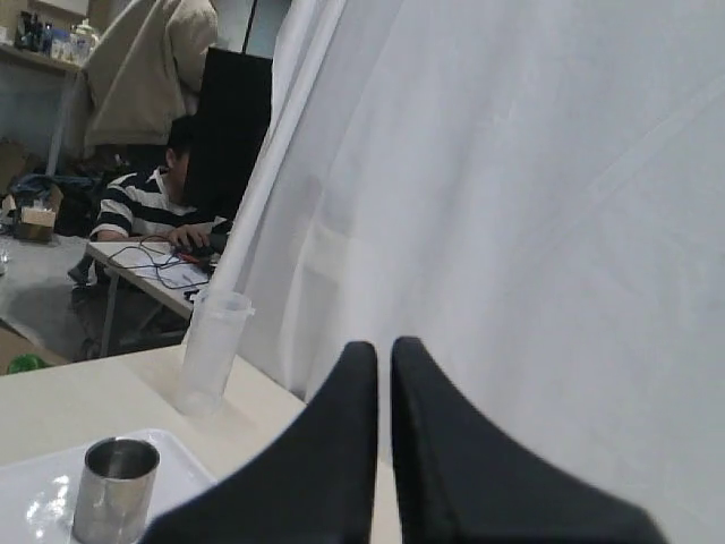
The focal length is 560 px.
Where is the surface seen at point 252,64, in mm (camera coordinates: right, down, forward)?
(-255, -433, 1312)

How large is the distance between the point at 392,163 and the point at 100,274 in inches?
60.03

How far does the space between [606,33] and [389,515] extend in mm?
652

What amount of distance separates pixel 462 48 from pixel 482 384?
0.46m

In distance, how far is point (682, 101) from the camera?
61.7 centimetres

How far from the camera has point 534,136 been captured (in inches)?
28.03

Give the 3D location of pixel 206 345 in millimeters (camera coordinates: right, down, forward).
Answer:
(-217, 135, 787)

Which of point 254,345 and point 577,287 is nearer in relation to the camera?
point 577,287

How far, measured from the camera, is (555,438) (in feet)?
2.30

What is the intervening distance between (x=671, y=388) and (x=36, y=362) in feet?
3.96

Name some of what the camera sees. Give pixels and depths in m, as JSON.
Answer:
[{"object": "cup", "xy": [113, 489], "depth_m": 0.538}, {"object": "person", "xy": [147, 204], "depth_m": 1.912}]

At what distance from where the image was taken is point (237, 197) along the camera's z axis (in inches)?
53.69

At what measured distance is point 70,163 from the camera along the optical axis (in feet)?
15.42

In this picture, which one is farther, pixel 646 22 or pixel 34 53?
pixel 34 53

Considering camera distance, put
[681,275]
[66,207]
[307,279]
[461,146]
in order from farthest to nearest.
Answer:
[66,207] > [307,279] > [461,146] > [681,275]

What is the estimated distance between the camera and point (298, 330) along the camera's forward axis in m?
0.96

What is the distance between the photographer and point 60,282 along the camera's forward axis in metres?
3.16

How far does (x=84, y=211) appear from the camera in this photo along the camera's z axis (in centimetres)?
405.0
